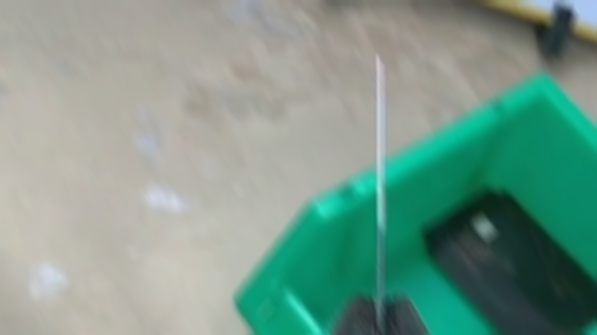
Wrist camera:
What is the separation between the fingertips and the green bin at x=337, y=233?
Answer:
It's 6.5 inches.
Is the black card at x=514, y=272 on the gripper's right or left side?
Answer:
right
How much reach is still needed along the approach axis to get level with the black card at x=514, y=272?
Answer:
Around 5.5 inches to go.
